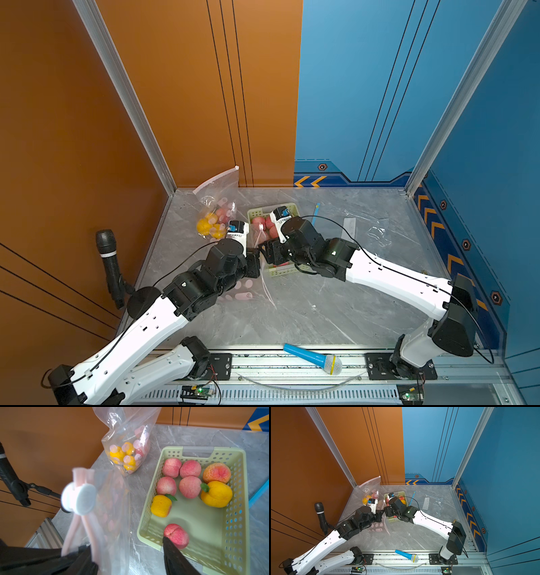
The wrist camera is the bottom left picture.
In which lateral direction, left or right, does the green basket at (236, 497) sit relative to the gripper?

right

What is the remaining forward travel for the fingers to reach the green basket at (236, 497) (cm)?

13.7 cm

